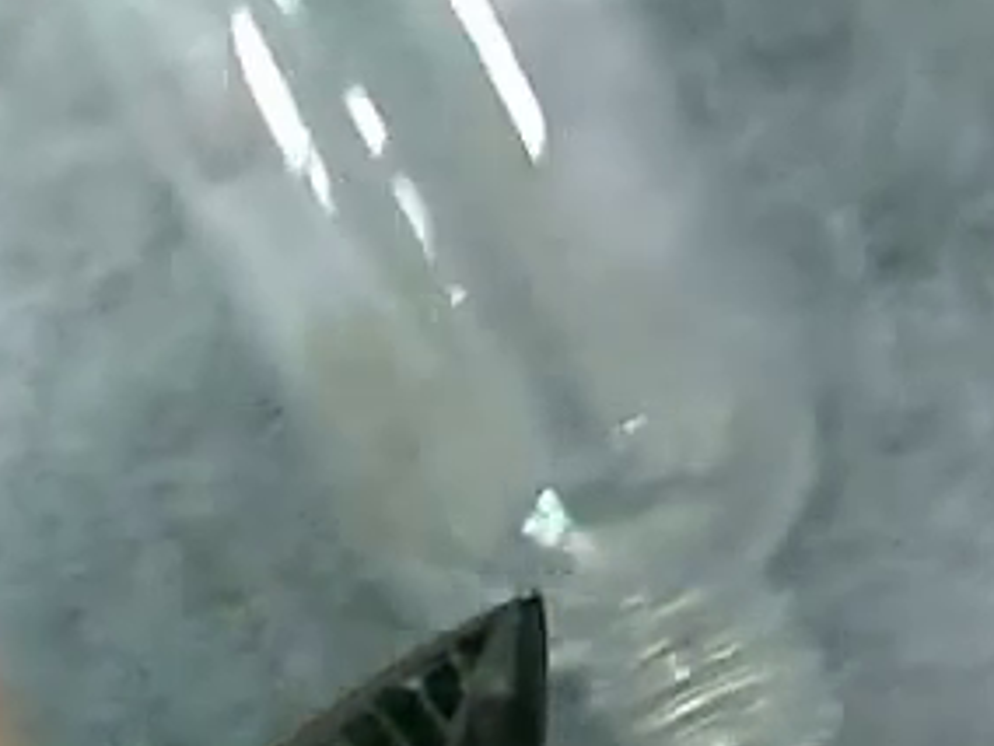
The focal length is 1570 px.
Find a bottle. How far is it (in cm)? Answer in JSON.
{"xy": [414, 141], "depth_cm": 15.6}
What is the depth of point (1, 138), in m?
0.155
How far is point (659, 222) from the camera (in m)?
0.156
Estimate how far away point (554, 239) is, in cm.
15.6
